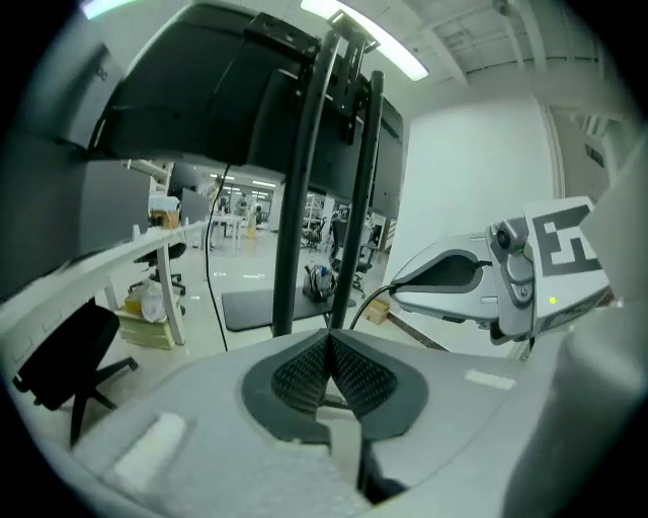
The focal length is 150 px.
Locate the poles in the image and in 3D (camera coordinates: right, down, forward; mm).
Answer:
(299, 201), at (-53, -108, 287)

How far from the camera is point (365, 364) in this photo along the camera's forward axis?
2.74 inches

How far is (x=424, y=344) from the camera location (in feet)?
3.804

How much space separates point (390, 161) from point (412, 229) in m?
0.984

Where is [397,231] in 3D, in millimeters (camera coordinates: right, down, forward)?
(777, -280, 1563)

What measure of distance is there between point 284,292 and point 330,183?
1.032ft

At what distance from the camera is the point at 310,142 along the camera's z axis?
10.24 inches

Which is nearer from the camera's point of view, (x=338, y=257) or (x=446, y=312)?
(x=446, y=312)

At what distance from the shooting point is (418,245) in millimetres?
1335

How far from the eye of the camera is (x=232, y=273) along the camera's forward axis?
200.6 cm

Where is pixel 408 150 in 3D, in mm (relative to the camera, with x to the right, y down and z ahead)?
(931, -1207, 1394)

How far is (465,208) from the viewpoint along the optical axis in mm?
948

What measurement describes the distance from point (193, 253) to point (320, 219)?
137.86 inches

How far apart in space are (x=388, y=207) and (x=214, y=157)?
638 millimetres

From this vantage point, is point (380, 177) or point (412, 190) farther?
point (412, 190)

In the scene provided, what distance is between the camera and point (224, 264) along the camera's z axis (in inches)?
88.57

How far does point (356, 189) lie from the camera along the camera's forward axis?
404 mm

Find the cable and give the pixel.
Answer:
(367,300)

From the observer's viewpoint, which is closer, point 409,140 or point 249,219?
point 409,140
